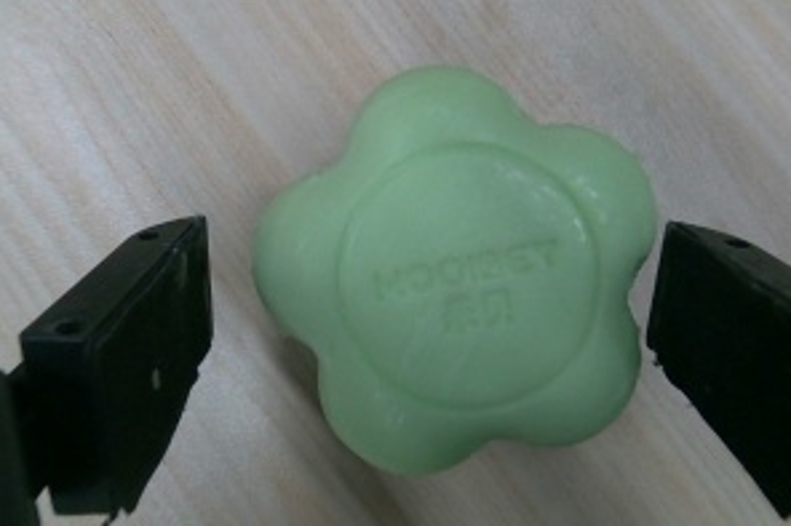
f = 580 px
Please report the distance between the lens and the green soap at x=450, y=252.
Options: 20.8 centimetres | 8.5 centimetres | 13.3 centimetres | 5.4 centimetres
8.5 centimetres
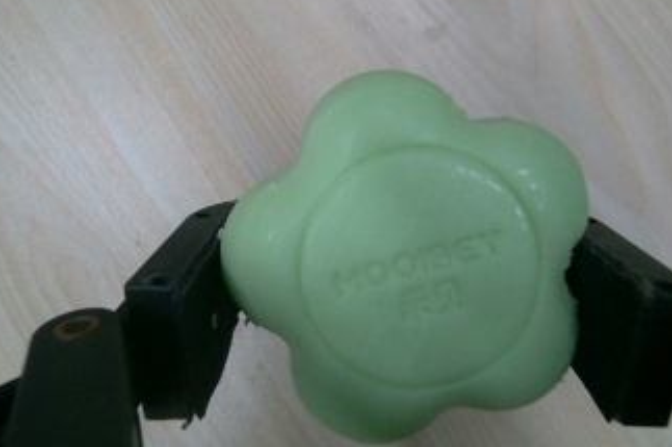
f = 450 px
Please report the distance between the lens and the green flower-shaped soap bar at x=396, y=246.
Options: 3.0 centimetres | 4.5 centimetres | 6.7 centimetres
6.7 centimetres
